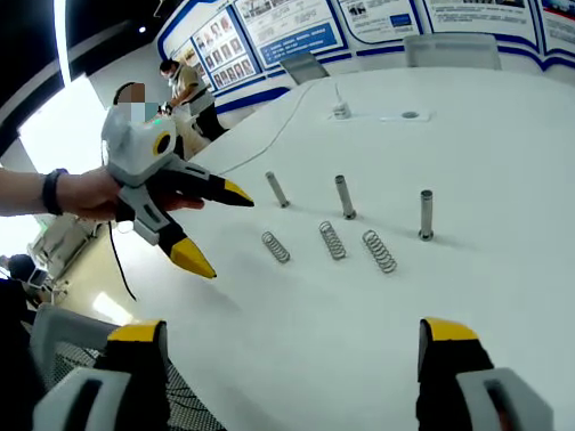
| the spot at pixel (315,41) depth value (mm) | 1978 |
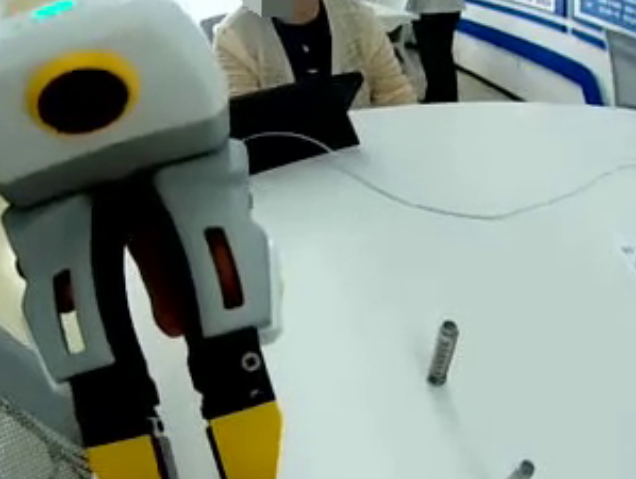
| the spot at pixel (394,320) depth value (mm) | 383 |
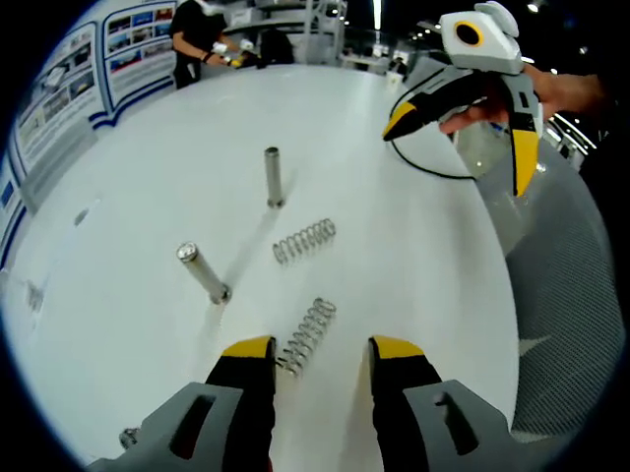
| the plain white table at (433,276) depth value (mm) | 158 |
